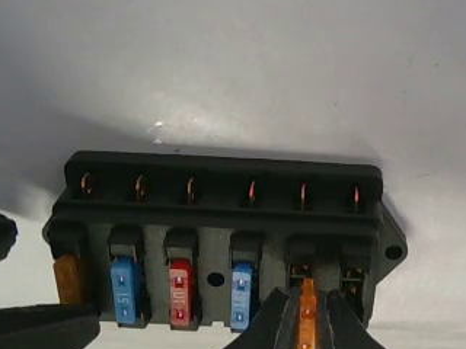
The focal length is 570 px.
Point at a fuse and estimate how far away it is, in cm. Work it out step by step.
Location: (127, 271)
Edge pixels: (125, 256), (125, 325)
Apparent size = 325 - 256 = 69 px
Actual size ~ 2.0 cm
Depth = focal length * actual size / apparent size = 570 * 2.0 / 69 = 16.5 cm
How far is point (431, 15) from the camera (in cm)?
15.3
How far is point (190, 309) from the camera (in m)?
0.16
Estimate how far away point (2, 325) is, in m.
0.13
